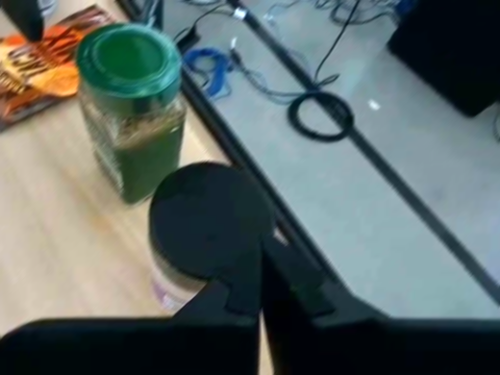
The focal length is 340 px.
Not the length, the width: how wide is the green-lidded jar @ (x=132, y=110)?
roughly 0.051 m
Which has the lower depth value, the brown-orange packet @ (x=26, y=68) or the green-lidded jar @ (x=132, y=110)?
Pretty sure it's the green-lidded jar.
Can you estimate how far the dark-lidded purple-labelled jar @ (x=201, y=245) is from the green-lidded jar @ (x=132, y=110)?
Approximately 0.075 m.
